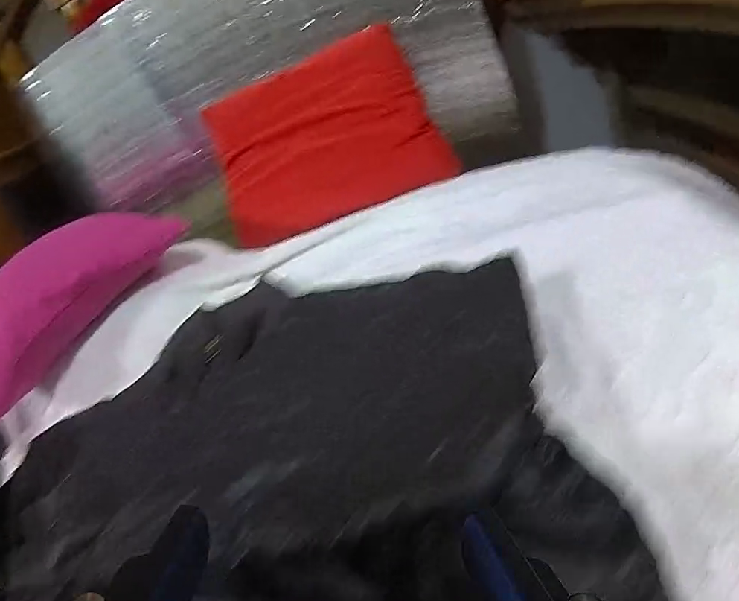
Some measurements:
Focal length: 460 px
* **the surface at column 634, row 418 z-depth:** 0.22 m
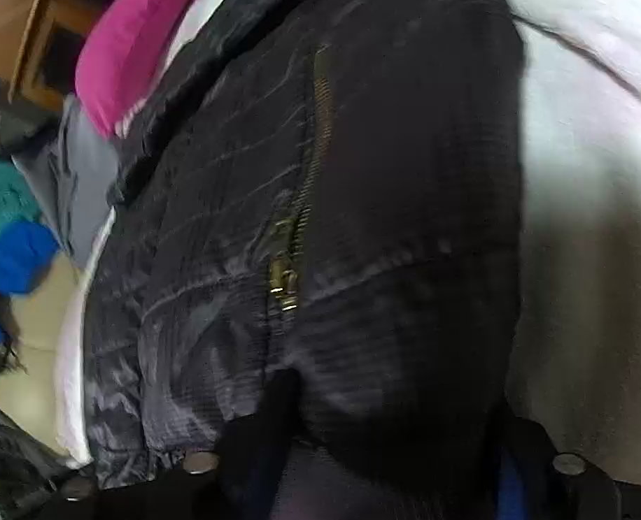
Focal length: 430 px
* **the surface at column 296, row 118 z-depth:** 0.19 m
